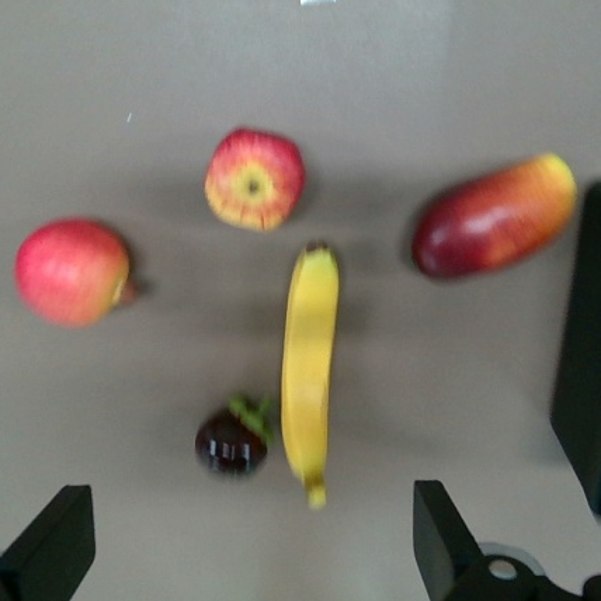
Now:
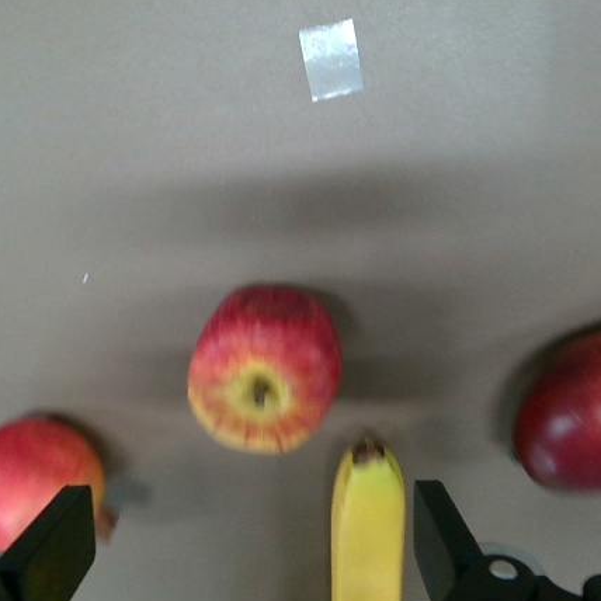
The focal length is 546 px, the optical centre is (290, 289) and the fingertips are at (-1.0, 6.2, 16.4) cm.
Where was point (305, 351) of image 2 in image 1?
[284, 160]
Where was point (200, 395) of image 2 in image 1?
[214, 185]
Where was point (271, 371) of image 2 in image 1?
[262, 170]
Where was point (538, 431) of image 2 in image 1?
[426, 240]
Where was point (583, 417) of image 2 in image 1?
[453, 226]
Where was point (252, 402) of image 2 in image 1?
[247, 190]
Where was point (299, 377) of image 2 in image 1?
[280, 174]
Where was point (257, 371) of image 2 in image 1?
[253, 170]
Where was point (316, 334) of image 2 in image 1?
[291, 152]
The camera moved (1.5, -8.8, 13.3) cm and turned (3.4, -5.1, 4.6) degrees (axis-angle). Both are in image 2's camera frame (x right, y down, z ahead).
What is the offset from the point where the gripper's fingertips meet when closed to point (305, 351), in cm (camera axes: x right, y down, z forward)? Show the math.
In image 1: (284, 160)
Lens distortion: small
Corrected for the turn = (284, 160) rotated by (-3.4, 5.1, -4.6) degrees = (323, 192)
Parallax in y = 192 - 351 = -159 px
Pixels from centre = 192 - 289 = -97 px
Depth = (focal length * move down - pixels from centre * move ahead) / parallax = (546 * (-8.8) - (-97) * 13.3) / (-159) = (-4804.8 - (-1290.1)) / (-159) = -3514.7 / (-159) = 22.1 cm
Right of the camera = (x - centre x) * depth / focal length = (305 - 290) * 22.1 / 546 = 0.6 cm
Down from the camera = (y - centre y) * depth / focal length = (351 - 289) * 22.1 / 546 = 2.5 cm
From the fingertips = (right, down, depth) - fingertips = (0.6, 2.5, 22.1) - (-1.0, 6.2, 16.4) = (1.6, -3.7, 5.7) cm
Is that point where the fingertips would close? no
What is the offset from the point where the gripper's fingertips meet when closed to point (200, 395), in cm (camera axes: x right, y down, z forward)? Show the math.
In image 1: (214, 185)
Lens distortion: small
Corrected for the turn = (214, 185) rotated by (-3.4, 5.1, -4.6) degrees = (257, 223)
Parallax in y = 223 - 395 = -172 px
Pixels from centre = 223 - 289 = -66 px
Depth = (focal length * move down - pixels from centre * move ahead) / parallax = (546 * (-8.8) - (-66) * 13.3) / (-172) = (-4804.8 - (-877.8)) / (-172) = -3927 / (-172) = 22.8 cm
Right of the camera = (x - centre x) * depth / focal length = (200 - 290) * 22.8 / 546 = -3.8 cm
Down from the camera = (y - centre y) * depth / focal length = (395 - 289) * 22.8 / 546 = 4.4 cm
From the fingertips = (right, down, depth) - fingertips = (-3.8, 4.4, 22.8) - (-1.0, 6.2, 16.4) = (-2.8, -1.8, 6.4) cm
Is that point where the fingertips would close? no
